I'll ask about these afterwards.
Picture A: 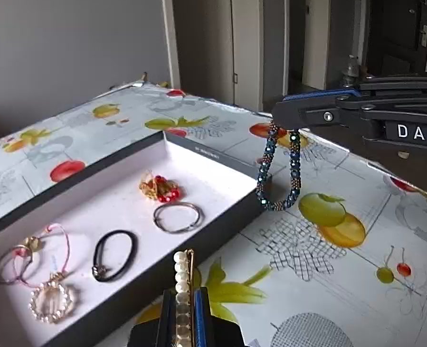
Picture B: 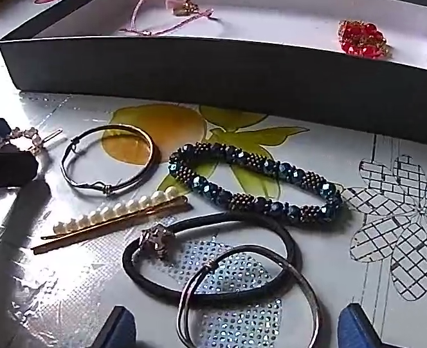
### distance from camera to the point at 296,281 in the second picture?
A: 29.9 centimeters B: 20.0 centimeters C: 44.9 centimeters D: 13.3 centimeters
D: 13.3 centimeters

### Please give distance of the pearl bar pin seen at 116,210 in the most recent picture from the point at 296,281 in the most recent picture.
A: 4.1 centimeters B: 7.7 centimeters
B: 7.7 centimeters

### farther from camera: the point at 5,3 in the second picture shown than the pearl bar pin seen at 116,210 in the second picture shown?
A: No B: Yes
B: Yes

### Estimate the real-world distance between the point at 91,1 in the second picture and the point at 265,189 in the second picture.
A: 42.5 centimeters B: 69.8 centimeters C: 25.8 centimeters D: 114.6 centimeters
C: 25.8 centimeters

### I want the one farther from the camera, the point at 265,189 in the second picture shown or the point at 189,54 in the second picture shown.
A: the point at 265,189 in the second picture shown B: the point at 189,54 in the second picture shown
B: the point at 189,54 in the second picture shown

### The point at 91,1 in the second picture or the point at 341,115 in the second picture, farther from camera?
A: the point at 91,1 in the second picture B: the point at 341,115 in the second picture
A: the point at 91,1 in the second picture

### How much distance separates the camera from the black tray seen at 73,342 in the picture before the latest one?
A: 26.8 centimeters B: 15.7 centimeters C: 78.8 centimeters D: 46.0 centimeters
B: 15.7 centimeters

